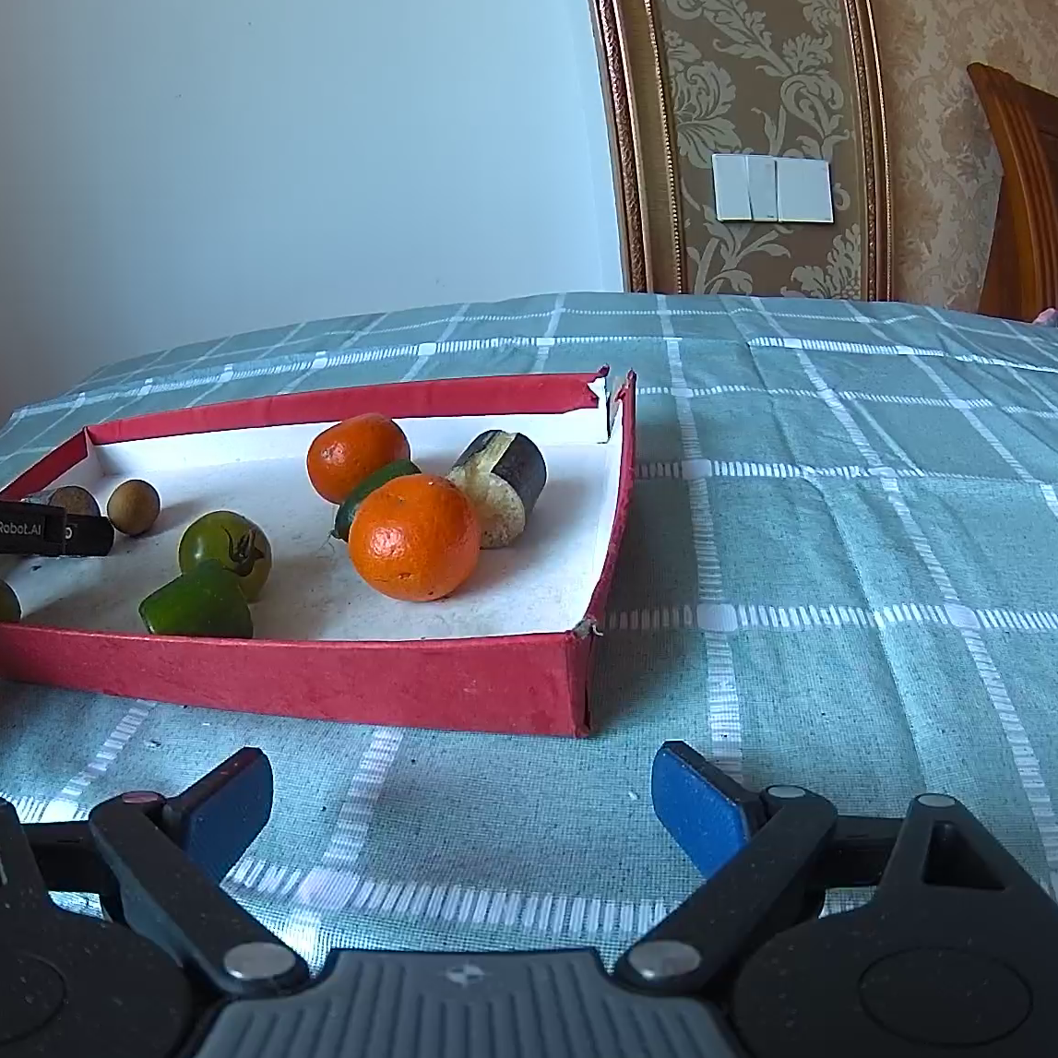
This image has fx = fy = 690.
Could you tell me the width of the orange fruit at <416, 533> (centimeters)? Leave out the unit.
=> 4.3
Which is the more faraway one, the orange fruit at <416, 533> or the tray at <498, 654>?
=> orange fruit
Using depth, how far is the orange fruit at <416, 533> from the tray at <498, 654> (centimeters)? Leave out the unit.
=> 6.9
